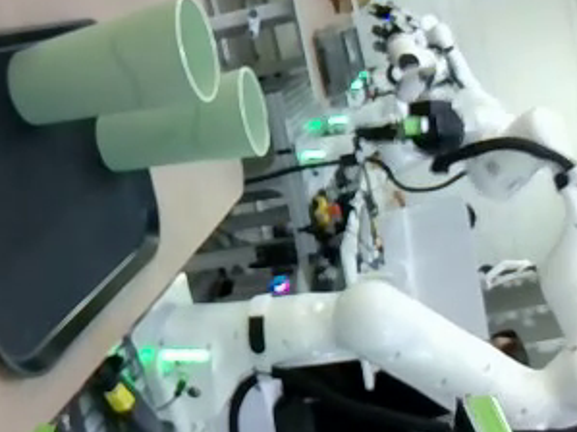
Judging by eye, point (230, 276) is 2.8 meters from the camera.
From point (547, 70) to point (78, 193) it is 5.0 meters.
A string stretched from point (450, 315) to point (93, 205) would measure 2.0 meters.
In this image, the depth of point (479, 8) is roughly 5.0 meters.
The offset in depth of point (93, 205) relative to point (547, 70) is -4.3 meters.
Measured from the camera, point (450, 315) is 2.4 meters away.
